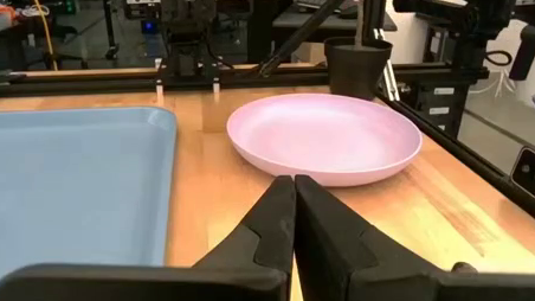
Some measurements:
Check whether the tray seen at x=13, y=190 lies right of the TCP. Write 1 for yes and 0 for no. 0
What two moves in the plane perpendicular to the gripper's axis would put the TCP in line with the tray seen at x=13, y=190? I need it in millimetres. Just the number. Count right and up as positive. [-274, -153]
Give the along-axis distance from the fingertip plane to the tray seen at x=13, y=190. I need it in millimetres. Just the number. 266
